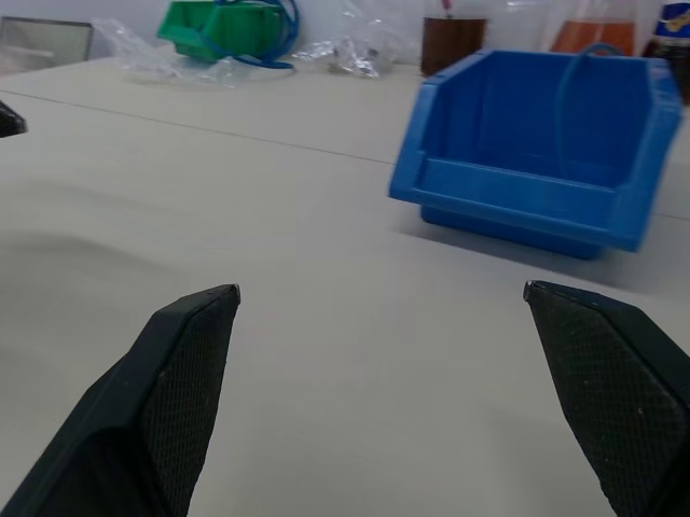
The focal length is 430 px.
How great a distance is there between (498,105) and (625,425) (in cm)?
30.9

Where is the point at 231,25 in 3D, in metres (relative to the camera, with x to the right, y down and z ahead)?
(-0.170, -0.370, 0.657)

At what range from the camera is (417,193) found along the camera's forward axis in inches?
9.10

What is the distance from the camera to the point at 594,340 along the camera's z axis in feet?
0.247

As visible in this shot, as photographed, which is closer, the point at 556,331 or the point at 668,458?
the point at 668,458

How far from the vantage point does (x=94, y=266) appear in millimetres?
233

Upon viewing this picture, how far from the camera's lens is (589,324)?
7.7 cm

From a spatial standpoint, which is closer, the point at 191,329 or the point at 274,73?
the point at 191,329

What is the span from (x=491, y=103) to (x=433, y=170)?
138 mm

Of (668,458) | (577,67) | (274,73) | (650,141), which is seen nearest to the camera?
(668,458)

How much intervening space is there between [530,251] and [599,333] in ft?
0.585

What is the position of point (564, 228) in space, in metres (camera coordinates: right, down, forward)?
(0.110, -0.015, 0.205)

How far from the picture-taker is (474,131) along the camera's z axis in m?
0.320

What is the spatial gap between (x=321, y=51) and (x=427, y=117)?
447mm

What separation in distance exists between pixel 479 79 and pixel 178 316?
29.6cm

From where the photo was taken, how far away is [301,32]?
0.742m

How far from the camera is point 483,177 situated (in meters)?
0.220

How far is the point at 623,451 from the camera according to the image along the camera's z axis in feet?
0.219

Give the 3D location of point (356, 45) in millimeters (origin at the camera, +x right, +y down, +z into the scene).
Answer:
(25, -310, 605)

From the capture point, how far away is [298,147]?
384 mm

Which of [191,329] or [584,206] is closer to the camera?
[191,329]

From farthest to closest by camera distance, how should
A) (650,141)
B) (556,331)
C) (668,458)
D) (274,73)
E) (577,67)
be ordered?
1. (274,73)
2. (577,67)
3. (650,141)
4. (556,331)
5. (668,458)

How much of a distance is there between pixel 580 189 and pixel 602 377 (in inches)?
6.21
